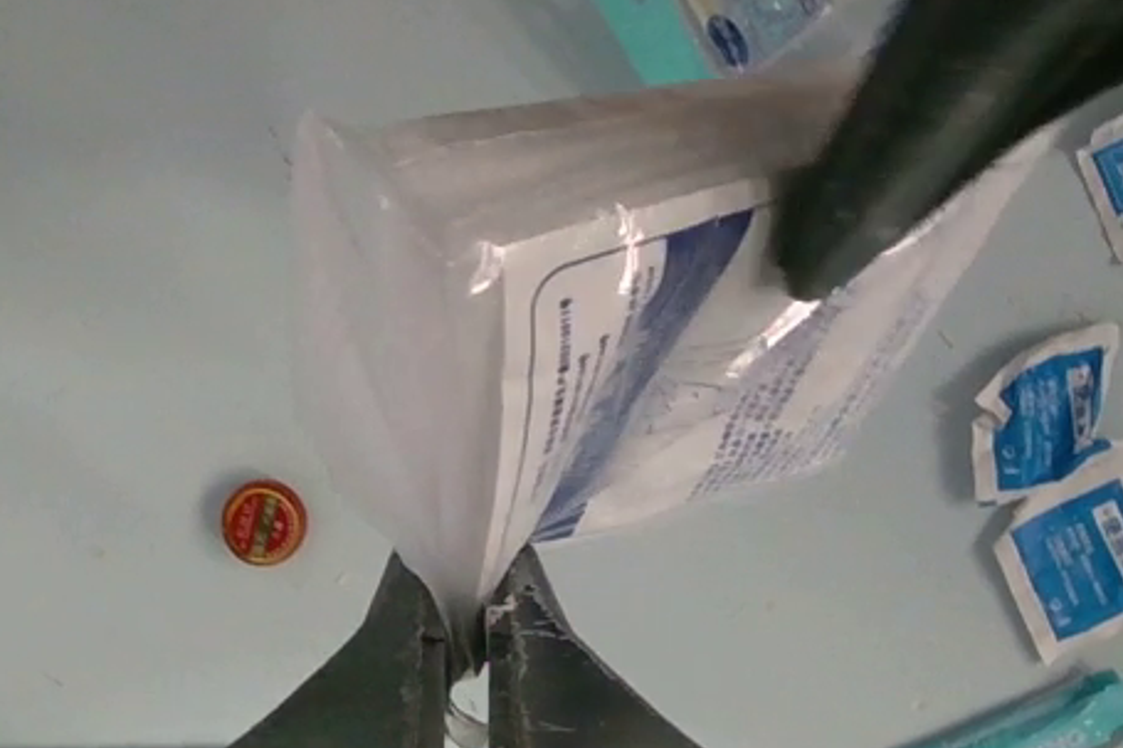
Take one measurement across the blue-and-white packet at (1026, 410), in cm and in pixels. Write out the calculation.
Real span ~ 3.5 cm
Edges: (979, 404), (1099, 420)
Span in the image = sqrt((1099 - 979)**2 + (420 - 404)**2) = 121 px
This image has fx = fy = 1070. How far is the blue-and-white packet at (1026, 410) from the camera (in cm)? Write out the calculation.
Depth = focal length * real span / span in the image = 1070 * 3.5 / 121 = 31.0 cm
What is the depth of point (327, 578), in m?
0.330
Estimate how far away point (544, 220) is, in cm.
9.7
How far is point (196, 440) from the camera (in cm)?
32.9
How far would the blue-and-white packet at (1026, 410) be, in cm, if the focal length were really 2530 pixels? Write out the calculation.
Depth = focal length * real span / span in the image = 2530 * 3.5 / 121 = 73.2 cm
